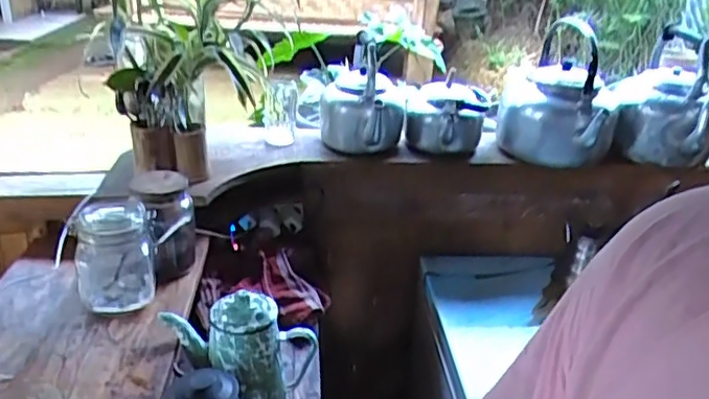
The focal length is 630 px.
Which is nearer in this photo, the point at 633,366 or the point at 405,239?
the point at 633,366

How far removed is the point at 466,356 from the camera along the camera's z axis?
1136 millimetres

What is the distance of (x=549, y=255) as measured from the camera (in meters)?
1.488

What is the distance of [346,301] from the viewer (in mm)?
1507

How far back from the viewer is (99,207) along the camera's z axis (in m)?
0.936

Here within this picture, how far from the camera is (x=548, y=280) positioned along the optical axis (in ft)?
4.445

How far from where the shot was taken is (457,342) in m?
1.172

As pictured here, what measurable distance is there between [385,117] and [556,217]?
0.498 meters

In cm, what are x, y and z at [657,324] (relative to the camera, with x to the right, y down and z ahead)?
(13.2, 5.4, 27.3)

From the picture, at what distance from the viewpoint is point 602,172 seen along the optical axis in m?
1.441

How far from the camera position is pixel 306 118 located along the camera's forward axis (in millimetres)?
2818

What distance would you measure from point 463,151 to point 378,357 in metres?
0.559

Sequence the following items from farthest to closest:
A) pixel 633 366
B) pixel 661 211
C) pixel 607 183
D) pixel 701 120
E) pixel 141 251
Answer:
pixel 607 183, pixel 701 120, pixel 141 251, pixel 661 211, pixel 633 366

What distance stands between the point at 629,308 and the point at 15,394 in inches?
26.22

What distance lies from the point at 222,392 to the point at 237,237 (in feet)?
1.801

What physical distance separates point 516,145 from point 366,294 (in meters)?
0.494

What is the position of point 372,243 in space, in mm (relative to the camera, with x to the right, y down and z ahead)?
(42, 103, 1455)

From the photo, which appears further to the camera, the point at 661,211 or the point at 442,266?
the point at 442,266

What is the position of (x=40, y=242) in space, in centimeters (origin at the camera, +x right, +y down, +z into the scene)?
(-69.6, 9.6, 139.0)

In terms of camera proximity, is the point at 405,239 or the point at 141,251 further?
the point at 405,239

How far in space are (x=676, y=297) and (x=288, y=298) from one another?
0.939 m

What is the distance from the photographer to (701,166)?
4.458ft

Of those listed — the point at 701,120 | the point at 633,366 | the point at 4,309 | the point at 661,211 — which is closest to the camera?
the point at 633,366
